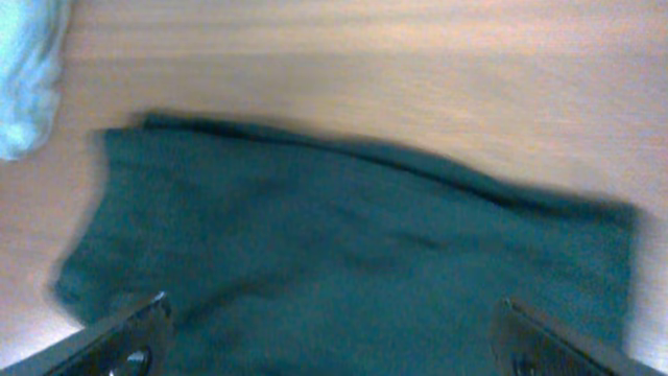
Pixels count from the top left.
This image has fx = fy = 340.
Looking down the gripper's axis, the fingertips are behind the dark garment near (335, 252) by 7.7 inches.
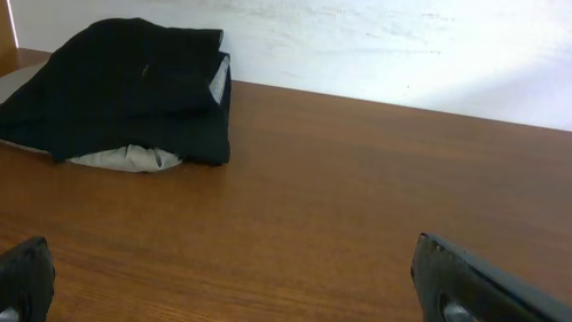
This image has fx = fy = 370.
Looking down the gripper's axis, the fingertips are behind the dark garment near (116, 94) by 13.9 inches.
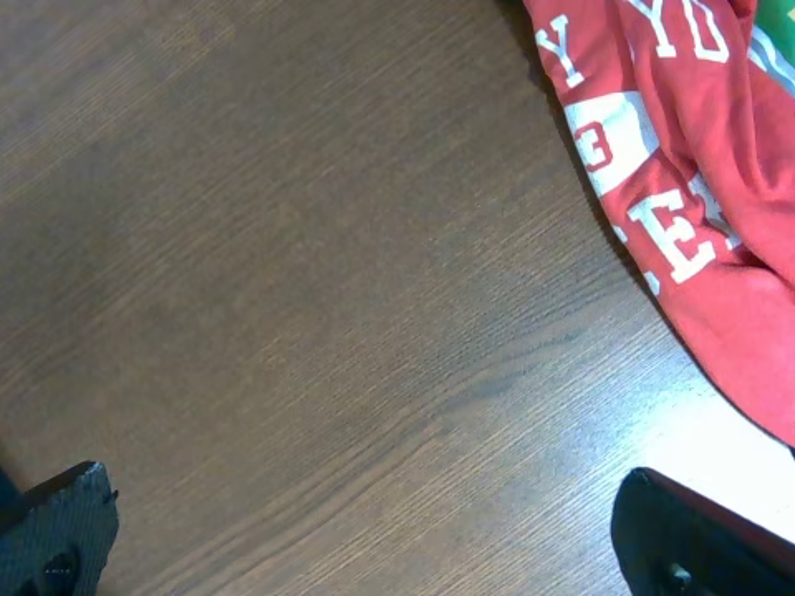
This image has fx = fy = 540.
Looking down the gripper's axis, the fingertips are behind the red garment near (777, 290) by 7.9 inches.
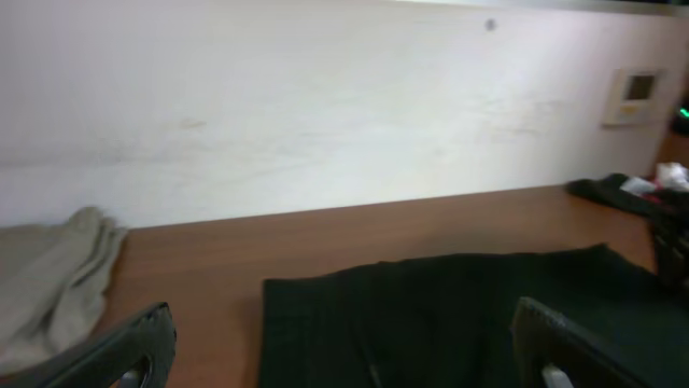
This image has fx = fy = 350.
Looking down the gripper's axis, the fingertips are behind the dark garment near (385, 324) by 8.4 inches.
